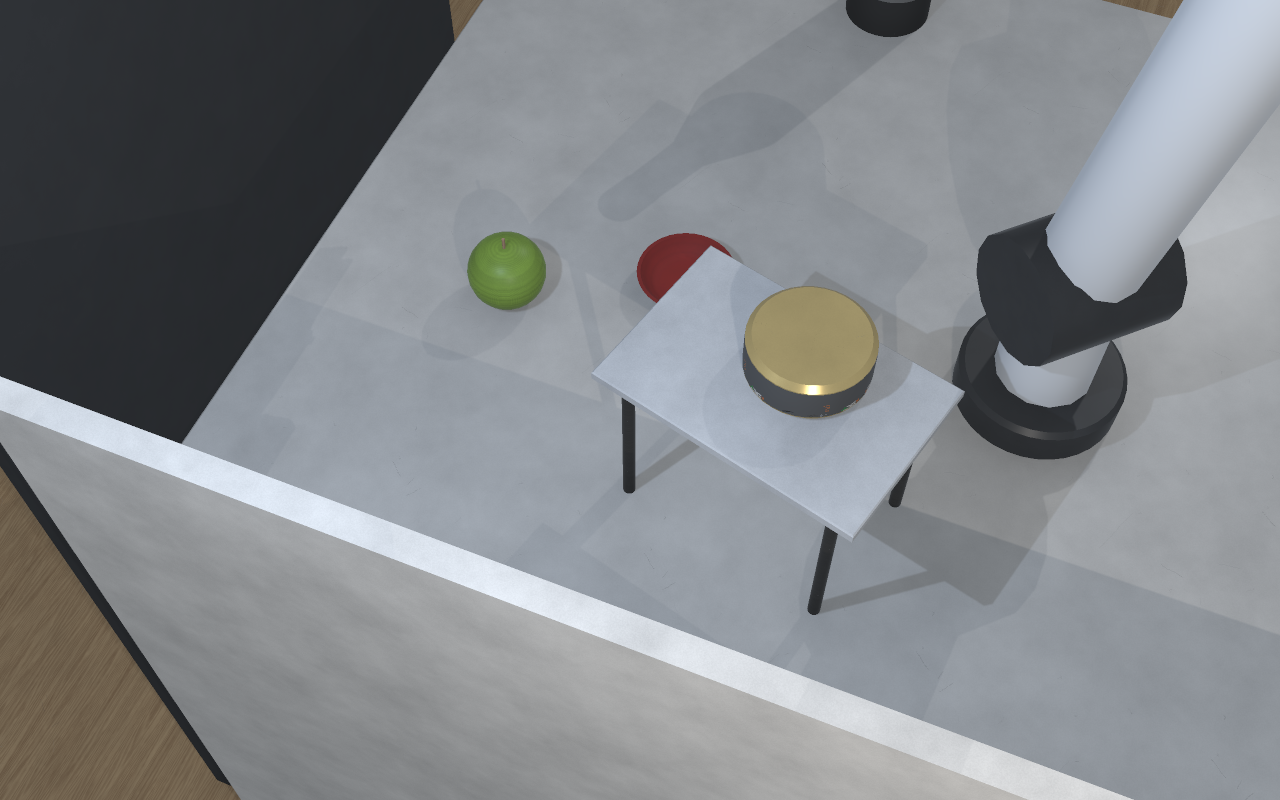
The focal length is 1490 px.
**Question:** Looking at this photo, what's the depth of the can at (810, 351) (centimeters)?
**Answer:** 93.7 cm

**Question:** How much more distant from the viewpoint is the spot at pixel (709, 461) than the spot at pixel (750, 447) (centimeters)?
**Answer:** 16.7 cm

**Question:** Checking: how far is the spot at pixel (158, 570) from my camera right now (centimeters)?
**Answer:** 100.2 cm

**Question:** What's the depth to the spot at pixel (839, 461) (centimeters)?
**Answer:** 93.3 cm

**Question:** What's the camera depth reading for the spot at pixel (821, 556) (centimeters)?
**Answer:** 96.8 cm

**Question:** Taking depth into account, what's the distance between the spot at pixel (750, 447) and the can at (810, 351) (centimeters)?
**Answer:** 7.1 cm

